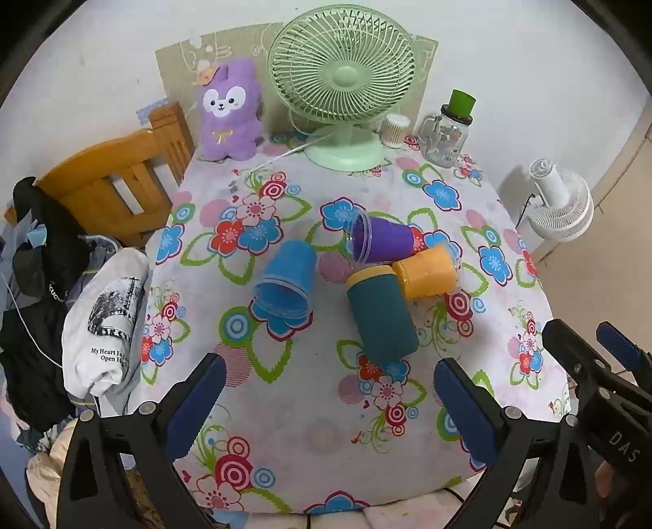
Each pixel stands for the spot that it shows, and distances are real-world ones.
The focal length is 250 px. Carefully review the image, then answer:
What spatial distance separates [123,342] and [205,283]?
0.26m

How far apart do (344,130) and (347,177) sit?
0.349ft

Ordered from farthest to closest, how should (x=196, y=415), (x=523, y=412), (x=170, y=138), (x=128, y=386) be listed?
(x=170, y=138)
(x=128, y=386)
(x=523, y=412)
(x=196, y=415)

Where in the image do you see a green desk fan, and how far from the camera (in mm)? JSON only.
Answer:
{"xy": [342, 90], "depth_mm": 273}

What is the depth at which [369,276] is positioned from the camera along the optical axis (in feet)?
0.97

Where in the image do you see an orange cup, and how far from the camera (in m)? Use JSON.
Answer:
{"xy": [426, 273], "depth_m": 0.301}

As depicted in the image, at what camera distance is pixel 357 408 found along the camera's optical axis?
0.28 metres

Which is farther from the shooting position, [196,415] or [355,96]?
[355,96]

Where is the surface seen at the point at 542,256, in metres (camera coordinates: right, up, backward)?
(1.255, 0.161, -1.061)

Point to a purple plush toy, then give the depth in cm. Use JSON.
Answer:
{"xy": [230, 112], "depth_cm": 37.4}

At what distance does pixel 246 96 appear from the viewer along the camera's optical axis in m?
0.37

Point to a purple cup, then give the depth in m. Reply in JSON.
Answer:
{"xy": [379, 242], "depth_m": 0.315}

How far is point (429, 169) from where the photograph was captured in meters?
0.49

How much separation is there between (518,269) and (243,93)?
63.4 cm

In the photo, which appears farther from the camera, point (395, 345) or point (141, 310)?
point (141, 310)

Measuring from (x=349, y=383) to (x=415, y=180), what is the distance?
40.9 centimetres

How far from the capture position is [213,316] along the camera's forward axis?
1.049 feet

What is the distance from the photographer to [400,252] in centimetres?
33.1

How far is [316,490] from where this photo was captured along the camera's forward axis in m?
0.23

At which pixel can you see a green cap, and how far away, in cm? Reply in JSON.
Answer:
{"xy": [462, 103], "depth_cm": 35.3}

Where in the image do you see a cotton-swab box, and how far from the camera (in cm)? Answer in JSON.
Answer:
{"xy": [395, 130], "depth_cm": 47.5}

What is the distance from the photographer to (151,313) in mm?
312

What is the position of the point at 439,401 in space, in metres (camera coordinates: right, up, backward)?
(0.147, -0.157, -0.283)
